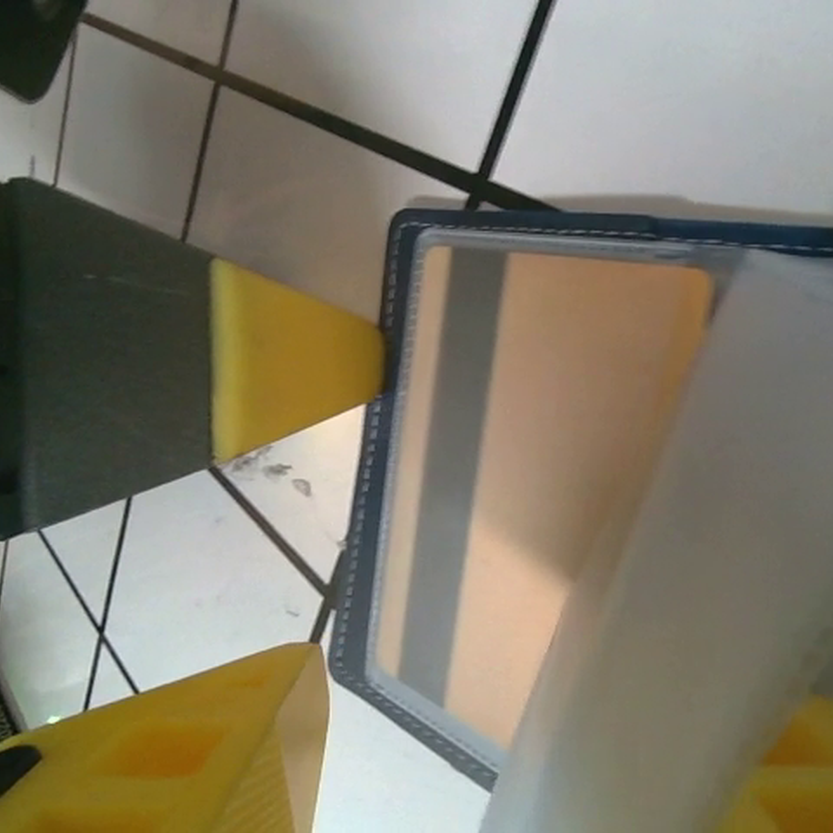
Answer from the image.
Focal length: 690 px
How far should the end effector advance along its axis to be level with the orange credit card @ x=566, y=436?
around 0.03 m
The gripper should point straight at the orange credit card @ x=566, y=436. How far must it move in each in-plane direction?
0.02 m right, 0.02 m up
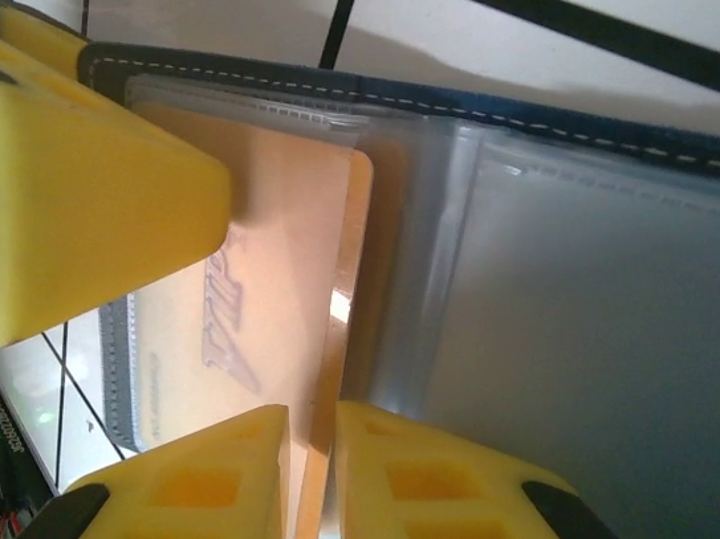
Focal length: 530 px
How far should the end effector advance along its axis to be level with the glossy orange-beige credit card @ x=276, y=258?
around 0.02 m
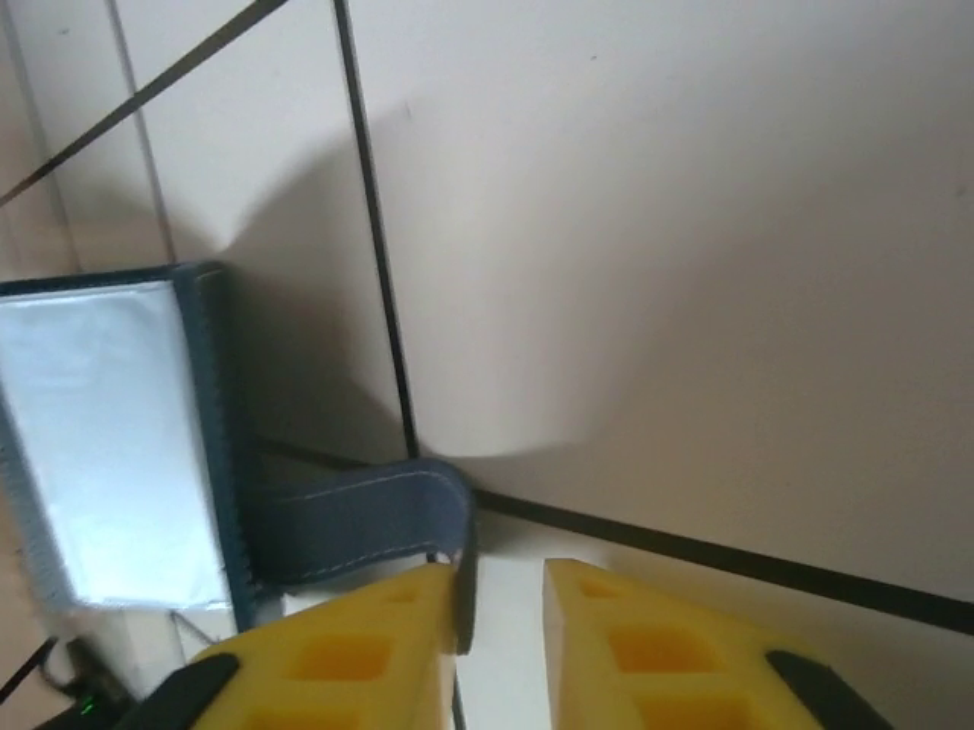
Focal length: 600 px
How far should the end effector advance along its axis to be level with the greyish inner pocket @ x=107, y=441?
around 0.07 m
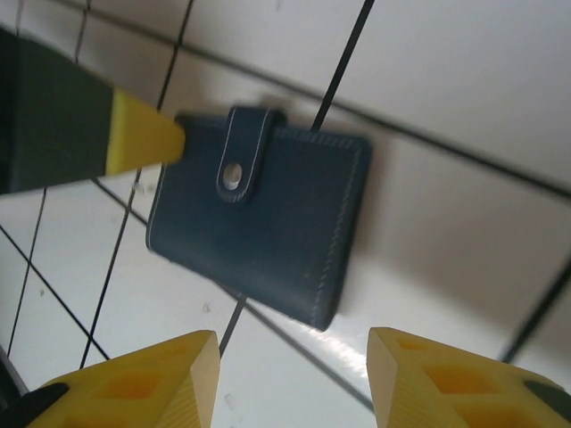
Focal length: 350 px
How far should the end effector advance along its axis to be level with the card holder @ x=268, y=224?
around 0.06 m
